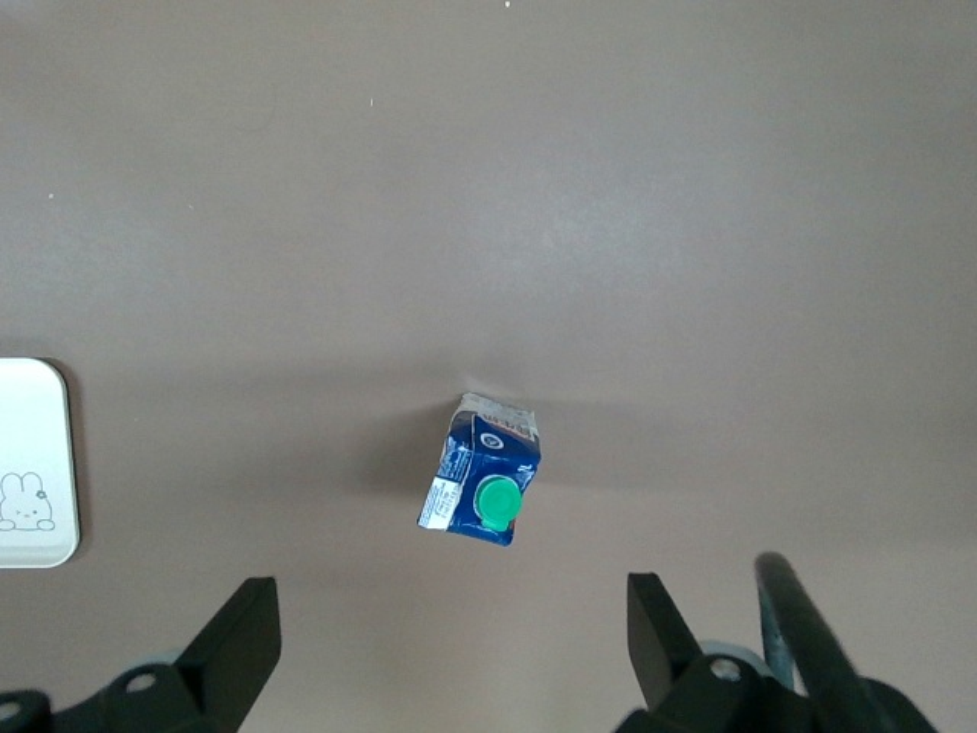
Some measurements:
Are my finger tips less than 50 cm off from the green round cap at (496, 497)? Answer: yes
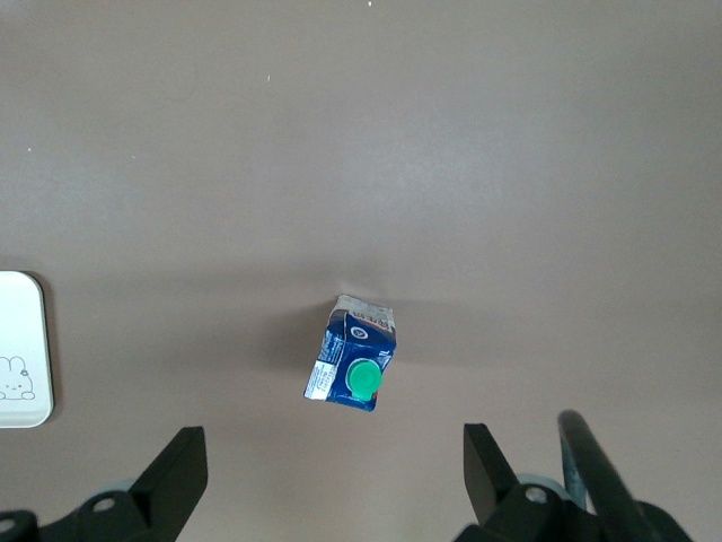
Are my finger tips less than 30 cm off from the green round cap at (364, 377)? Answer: yes
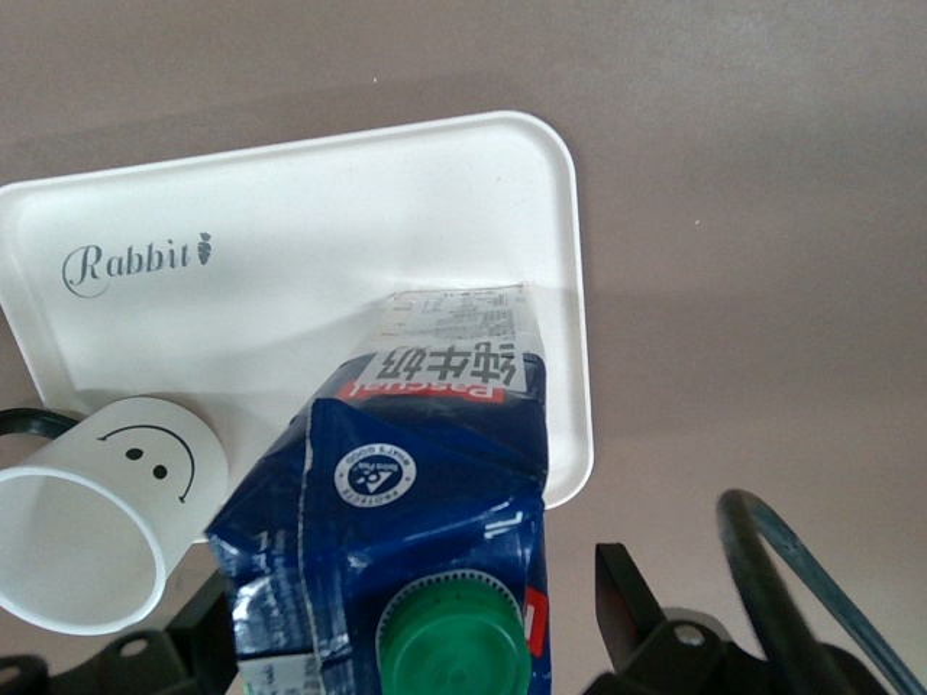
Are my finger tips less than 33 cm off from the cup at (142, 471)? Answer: yes
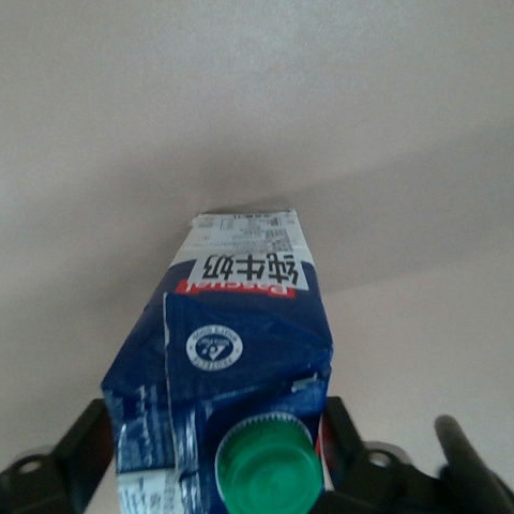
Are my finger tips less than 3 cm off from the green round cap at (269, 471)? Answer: no
